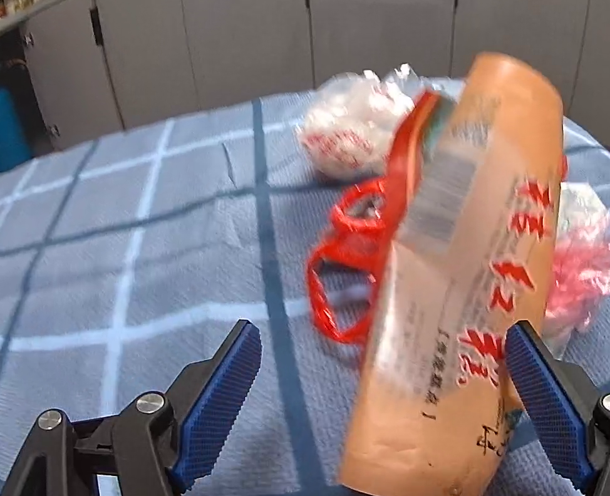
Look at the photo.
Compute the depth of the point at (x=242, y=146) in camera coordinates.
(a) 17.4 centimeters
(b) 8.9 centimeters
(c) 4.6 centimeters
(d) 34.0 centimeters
(d)
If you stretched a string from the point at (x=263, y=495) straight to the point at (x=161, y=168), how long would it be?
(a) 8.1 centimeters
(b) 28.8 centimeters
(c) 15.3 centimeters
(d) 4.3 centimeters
(b)
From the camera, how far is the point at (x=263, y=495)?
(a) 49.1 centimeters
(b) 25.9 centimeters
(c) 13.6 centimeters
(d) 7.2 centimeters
(c)
